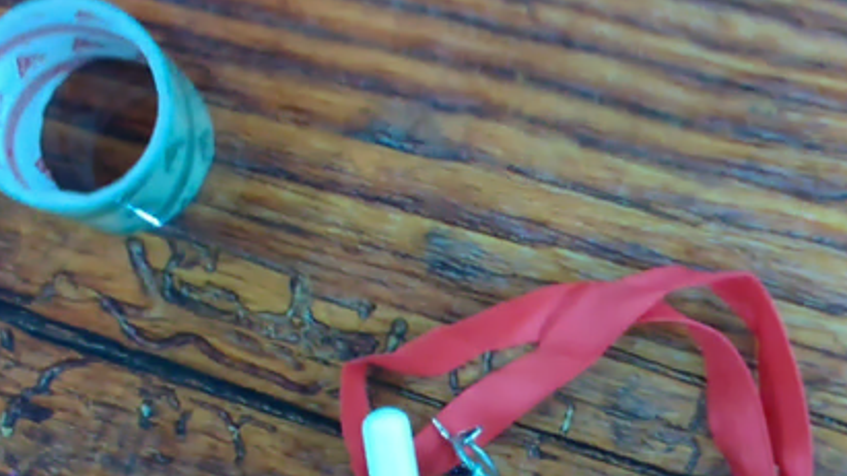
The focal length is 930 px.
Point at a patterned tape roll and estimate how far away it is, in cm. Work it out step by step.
Pixel: (62, 31)
Opposite edges: (10, 194), (157, 47)
Apparent size = sqrt((157 - 10)**2 + (194 - 47)**2) = 208 px
Physical size ~ 8.3 cm
Depth = focal length * physical size / apparent size = 930 * 8.3 / 208 = 37.1 cm
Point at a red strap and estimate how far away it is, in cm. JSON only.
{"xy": [569, 318], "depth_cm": 40.9}
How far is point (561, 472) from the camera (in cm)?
41.8
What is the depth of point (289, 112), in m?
0.433
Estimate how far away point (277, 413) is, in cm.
42.6
